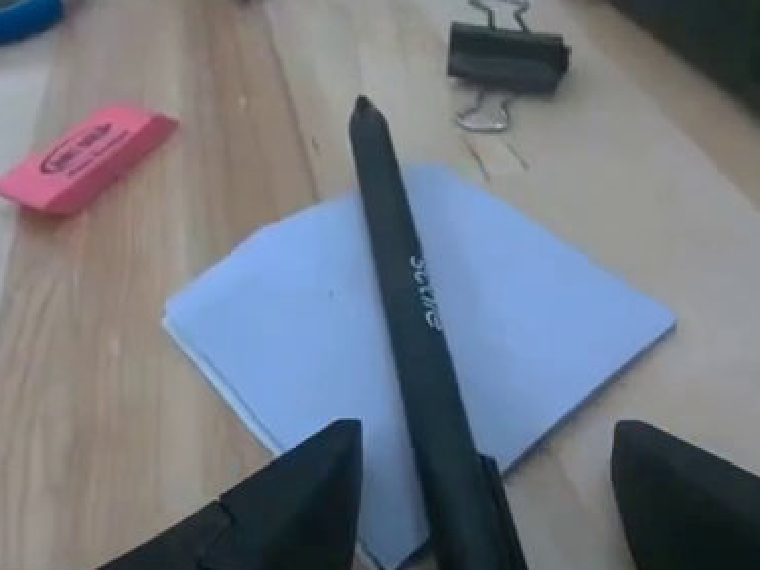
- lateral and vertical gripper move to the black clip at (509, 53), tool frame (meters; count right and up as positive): 0.013, 0.063
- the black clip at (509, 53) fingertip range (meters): 0.125
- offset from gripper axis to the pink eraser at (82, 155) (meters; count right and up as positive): -0.103, 0.037
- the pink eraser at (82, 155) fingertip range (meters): 0.139
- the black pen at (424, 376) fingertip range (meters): 0.016
